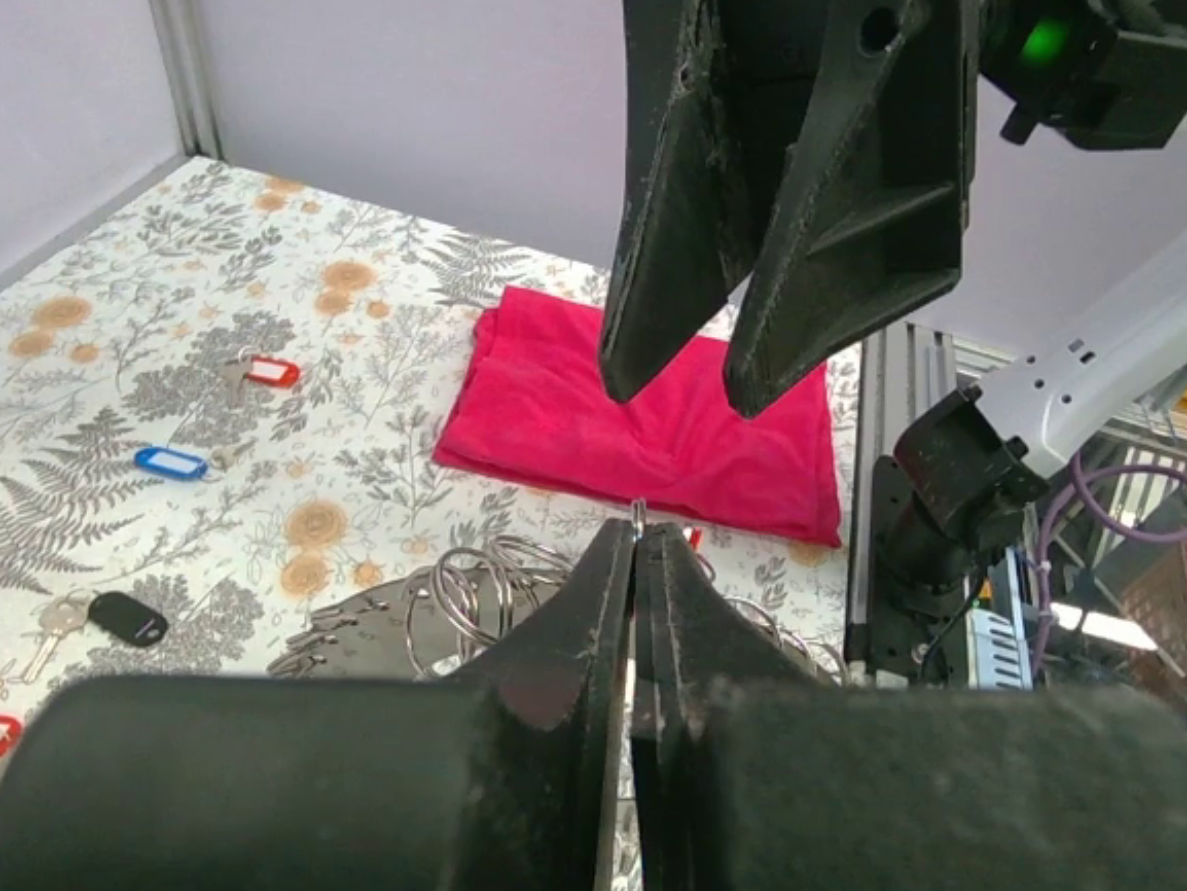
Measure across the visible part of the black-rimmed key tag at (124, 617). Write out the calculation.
Real size: about 4.9 cm
Edge pixels: (91, 601), (163, 637)
Size in pixels = sqrt((163 - 91)^2 + (637 - 601)^2) = 80 px
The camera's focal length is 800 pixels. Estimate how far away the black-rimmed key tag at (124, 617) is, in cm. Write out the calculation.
Depth = focal length * real size / size in pixels = 800 * 4.9 / 80 = 49.0 cm
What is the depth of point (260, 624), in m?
0.484
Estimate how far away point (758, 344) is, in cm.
15.4
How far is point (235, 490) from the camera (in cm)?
54.6
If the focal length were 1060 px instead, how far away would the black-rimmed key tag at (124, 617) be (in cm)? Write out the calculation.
Depth = focal length * real size / size in pixels = 1060 * 4.9 / 80 = 64.9 cm
